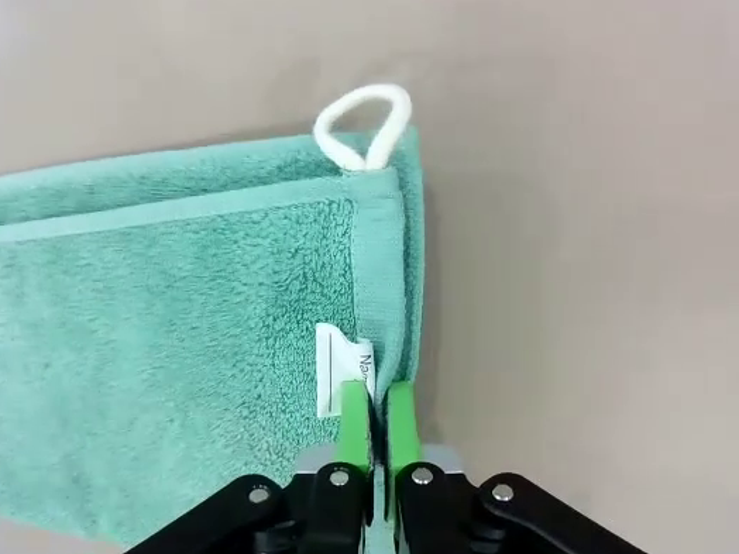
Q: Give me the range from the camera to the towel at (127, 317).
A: Around 187 millimetres.
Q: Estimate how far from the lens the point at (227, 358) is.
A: Estimated at 187 millimetres.
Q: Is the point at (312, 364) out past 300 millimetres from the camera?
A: no
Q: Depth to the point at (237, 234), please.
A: 176 millimetres, roughly.
